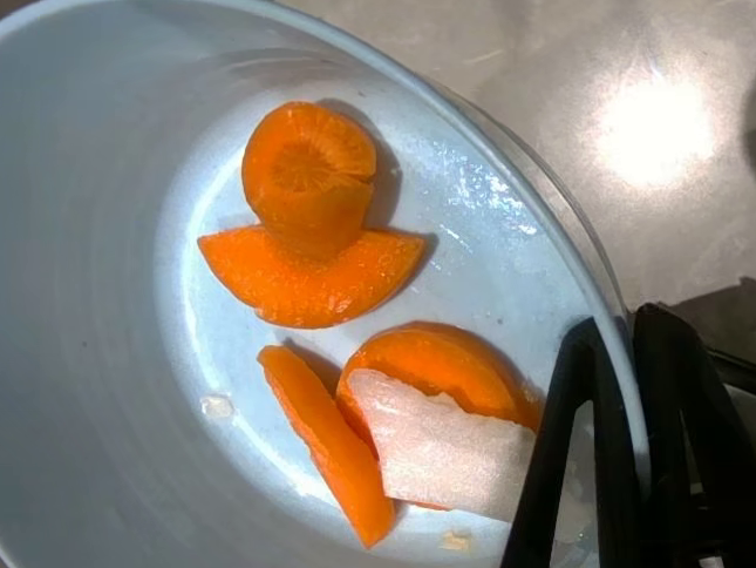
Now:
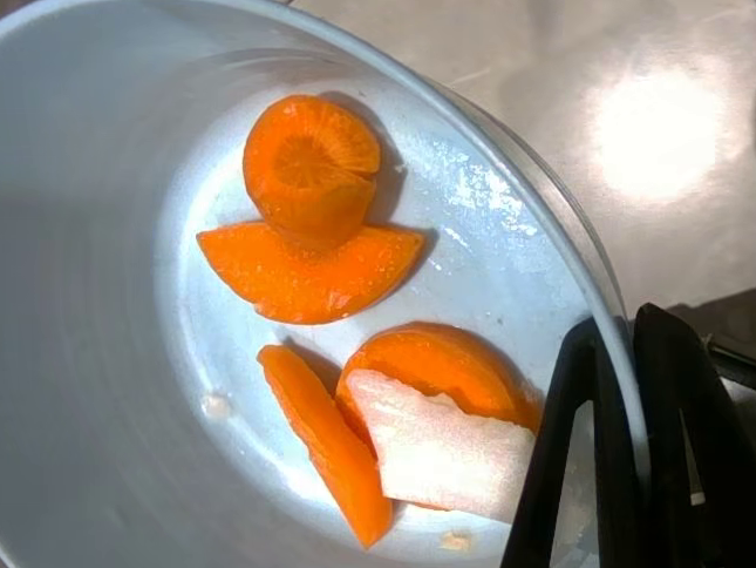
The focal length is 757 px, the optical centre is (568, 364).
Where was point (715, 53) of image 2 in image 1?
[725, 38]
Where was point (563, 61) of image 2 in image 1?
[571, 45]
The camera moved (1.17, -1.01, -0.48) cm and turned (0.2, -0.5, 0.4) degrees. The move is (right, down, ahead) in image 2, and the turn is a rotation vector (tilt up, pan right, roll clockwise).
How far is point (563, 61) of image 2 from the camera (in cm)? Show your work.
Match in image 1: (571, 45)
Lens distortion: small
With the camera's turn undone = (571, 45) rotated by (-0.2, 0.5, -0.4) degrees = (575, 48)
Disparity in y = 48 - 61 = -13 px
Pixels from centre = 48 - 364 = -316 px
Depth = (focal length * move down - pixels from centre * move ahead) / disparity = (757 * (-1.01) - (-316) * (-0.48)) / (-13) = (-764.57 - 151.68) / (-13) = -916.25 / (-13) = 70.5 cm
